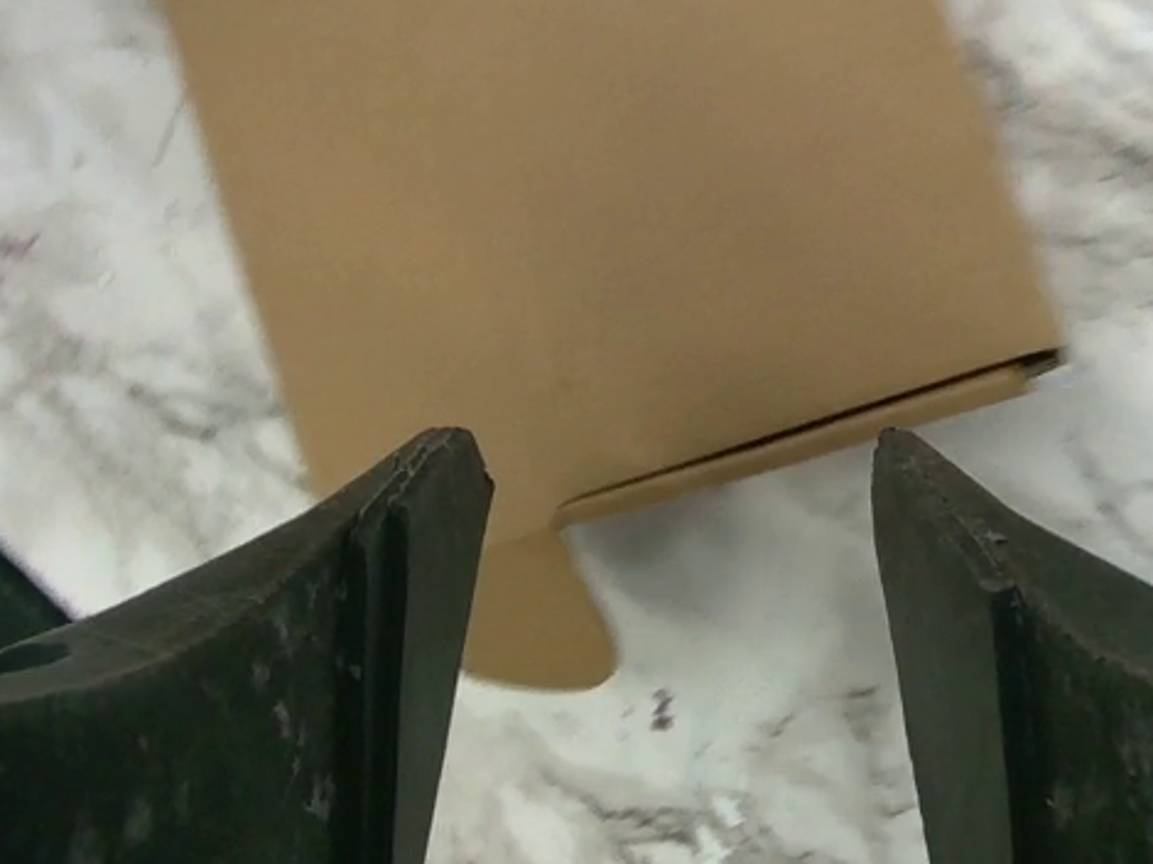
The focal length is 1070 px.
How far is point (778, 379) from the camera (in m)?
0.179
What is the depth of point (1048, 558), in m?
0.095
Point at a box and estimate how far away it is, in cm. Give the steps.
Pixel: (575, 89)
Opposite edges: (237, 236), (939, 8)
Apparent size = √((939 − 237)² + (236 − 8)²) = 738 px
True size ≈ 13.8 cm
Depth = focal length × true size / apparent size = 1070 × 13.8 / 738 = 20.0 cm
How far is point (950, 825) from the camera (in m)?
0.102
